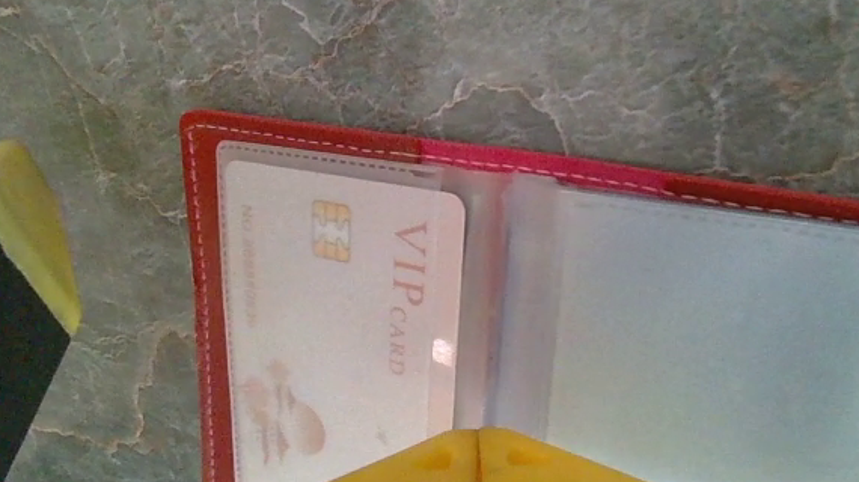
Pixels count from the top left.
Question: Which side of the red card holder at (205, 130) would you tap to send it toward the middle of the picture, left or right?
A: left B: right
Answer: A

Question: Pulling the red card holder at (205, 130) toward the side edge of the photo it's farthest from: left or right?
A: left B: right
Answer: B

